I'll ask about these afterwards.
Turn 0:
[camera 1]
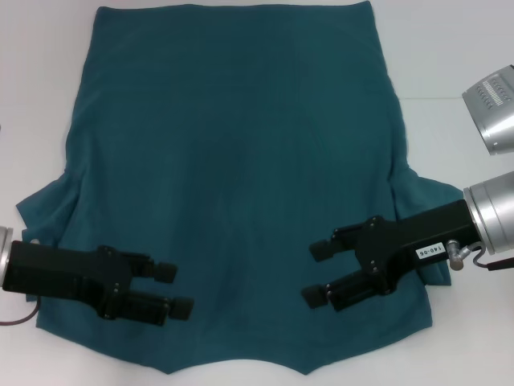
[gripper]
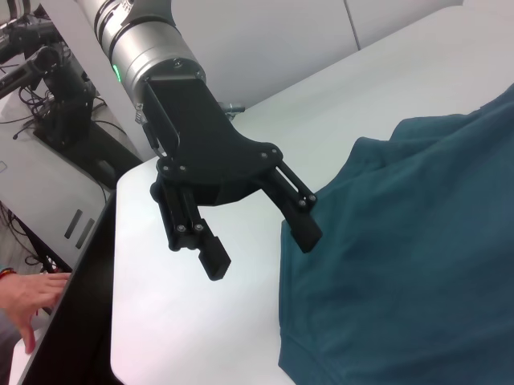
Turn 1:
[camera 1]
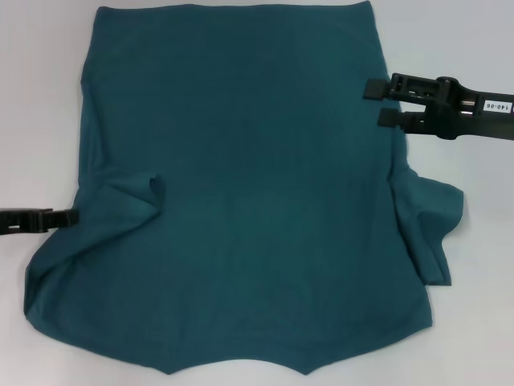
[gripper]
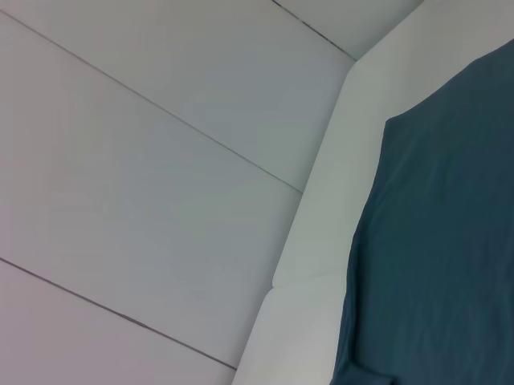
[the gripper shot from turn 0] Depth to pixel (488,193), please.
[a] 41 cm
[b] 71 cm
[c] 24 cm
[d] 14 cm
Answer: [a]
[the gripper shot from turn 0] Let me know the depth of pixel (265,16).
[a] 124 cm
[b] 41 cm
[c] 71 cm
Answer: [c]
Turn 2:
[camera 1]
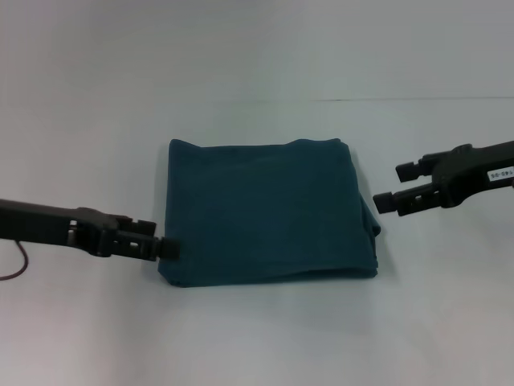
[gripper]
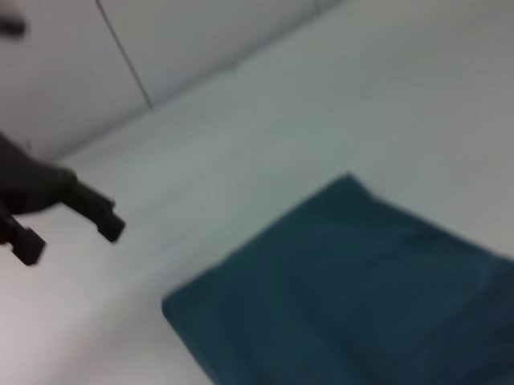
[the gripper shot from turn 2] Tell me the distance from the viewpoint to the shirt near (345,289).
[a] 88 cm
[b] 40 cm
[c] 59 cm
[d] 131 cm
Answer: [b]
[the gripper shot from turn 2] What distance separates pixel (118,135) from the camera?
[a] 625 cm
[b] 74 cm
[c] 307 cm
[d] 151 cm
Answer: [b]
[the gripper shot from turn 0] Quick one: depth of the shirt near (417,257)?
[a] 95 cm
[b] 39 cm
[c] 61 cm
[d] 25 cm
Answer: [b]
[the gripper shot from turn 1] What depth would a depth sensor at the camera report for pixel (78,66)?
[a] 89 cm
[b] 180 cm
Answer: [a]
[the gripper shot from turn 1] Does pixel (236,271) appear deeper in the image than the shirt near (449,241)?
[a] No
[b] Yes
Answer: [b]
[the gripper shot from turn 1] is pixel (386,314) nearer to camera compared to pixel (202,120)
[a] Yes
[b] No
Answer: [a]
